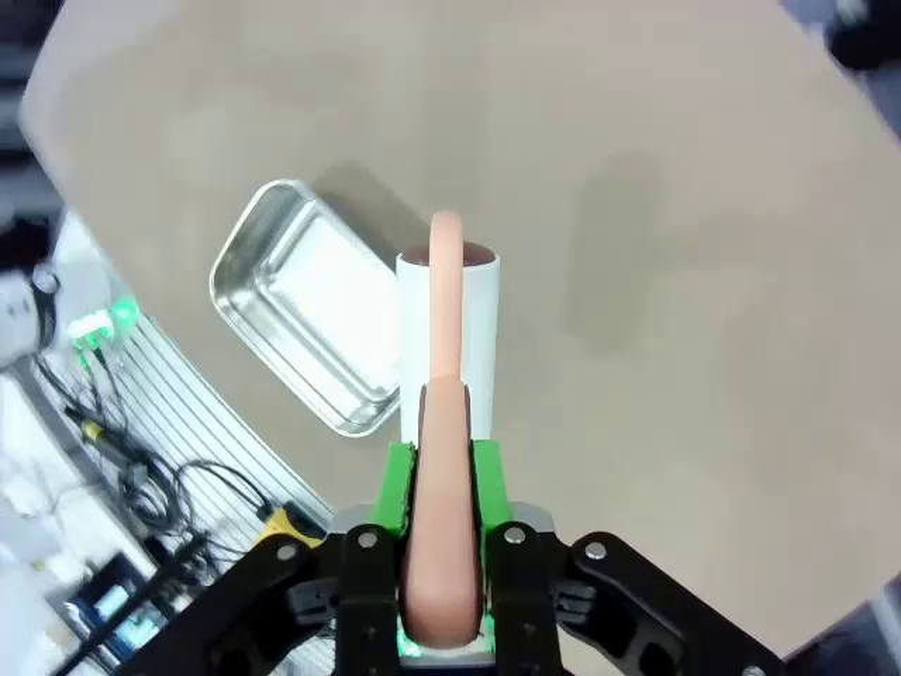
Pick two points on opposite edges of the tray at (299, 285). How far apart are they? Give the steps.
Physical span ≈ 12.2 cm
Edges: (265, 362), (372, 254)
Span in pixels = √((372 − 265)² + (362 − 254)²) = 152 px
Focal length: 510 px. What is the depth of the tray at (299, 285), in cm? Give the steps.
Distance from the camera = focal length × physical span / span in pixels = 510 × 12.2 / 152 = 40.9 cm
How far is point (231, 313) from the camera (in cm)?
38.9
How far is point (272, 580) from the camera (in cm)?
9.6
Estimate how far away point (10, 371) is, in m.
0.814
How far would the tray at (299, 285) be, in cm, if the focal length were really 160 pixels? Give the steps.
Distance from the camera = focal length × physical span / span in pixels = 160 × 12.2 / 152 = 12.8 cm
